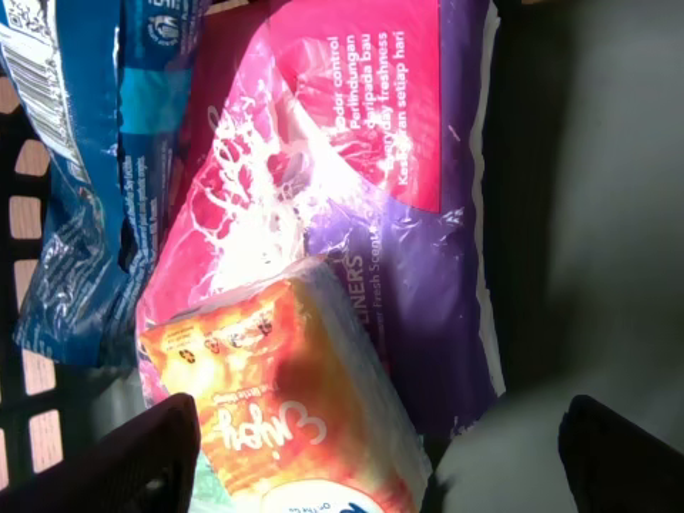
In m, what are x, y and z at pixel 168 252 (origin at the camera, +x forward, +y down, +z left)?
(0.153, -0.001, 0.055)

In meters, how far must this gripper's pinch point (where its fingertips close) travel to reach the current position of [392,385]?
0.03

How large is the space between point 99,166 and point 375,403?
0.10 metres

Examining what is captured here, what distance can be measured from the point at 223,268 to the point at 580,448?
4.18 inches

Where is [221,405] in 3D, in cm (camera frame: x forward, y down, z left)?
(11.1, 3.5, 2.8)

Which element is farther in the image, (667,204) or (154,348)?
(667,204)

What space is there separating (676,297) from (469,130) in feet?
0.31

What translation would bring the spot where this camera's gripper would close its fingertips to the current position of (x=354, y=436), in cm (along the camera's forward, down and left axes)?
(1.2, 0.8, 0.4)

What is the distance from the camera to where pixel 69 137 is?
0.13 metres

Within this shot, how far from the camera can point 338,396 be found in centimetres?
10.6

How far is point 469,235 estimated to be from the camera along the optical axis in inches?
4.78

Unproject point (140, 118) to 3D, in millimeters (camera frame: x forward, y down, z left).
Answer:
(125, -36, 52)

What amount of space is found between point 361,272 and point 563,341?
8.5cm

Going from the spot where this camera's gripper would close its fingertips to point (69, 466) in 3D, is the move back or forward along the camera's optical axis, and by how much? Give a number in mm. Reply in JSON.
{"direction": "back", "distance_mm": 26}

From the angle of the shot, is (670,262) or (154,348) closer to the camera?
(154,348)

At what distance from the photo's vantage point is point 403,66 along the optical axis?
0.11 m

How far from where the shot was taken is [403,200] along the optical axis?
4.58 inches

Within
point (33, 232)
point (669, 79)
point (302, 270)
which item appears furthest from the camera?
point (33, 232)

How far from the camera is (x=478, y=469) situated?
0.17 meters

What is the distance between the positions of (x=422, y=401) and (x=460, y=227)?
0.165 ft

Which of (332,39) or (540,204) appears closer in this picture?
(332,39)

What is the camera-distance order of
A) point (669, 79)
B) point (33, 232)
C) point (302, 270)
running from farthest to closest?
point (33, 232), point (669, 79), point (302, 270)

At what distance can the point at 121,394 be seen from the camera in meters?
0.23

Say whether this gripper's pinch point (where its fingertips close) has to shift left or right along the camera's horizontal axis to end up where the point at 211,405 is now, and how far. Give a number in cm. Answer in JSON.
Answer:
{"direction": "left", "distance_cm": 3.7}

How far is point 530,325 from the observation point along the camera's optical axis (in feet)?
0.53

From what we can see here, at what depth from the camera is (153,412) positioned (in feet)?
0.29

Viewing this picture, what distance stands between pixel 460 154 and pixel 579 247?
0.228ft
